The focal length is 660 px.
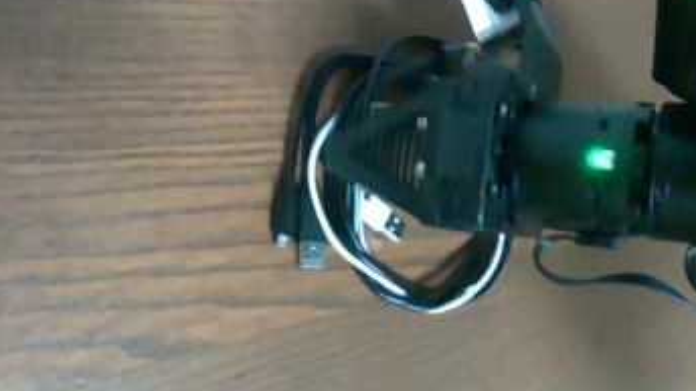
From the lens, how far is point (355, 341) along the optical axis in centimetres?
34.0

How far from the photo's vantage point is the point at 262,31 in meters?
0.34

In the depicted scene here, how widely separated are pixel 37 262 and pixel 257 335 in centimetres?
10.1

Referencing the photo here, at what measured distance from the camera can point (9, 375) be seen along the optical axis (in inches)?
10.09

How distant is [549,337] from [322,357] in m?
0.17

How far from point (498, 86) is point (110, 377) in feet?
0.65

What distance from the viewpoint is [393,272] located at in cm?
35.3

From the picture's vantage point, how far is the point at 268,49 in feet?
1.11

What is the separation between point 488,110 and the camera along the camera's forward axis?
258 mm

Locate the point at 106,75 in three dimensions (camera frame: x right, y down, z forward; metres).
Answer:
(-0.104, -0.051, 0.295)

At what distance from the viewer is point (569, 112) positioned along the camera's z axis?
0.26 m

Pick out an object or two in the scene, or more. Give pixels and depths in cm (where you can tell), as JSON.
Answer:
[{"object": "black cable", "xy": [308, 92]}, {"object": "small metal plug", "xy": [314, 254], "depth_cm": 33.3}, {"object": "white cable", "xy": [482, 284]}]

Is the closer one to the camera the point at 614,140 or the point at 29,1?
the point at 614,140

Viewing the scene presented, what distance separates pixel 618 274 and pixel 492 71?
10.54 inches

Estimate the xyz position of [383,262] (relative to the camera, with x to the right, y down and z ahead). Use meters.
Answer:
(0.020, 0.037, 0.357)

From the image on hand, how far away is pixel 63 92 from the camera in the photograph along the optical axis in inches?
11.21

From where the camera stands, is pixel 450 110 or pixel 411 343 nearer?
pixel 450 110

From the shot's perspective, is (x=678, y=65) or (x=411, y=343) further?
(x=411, y=343)
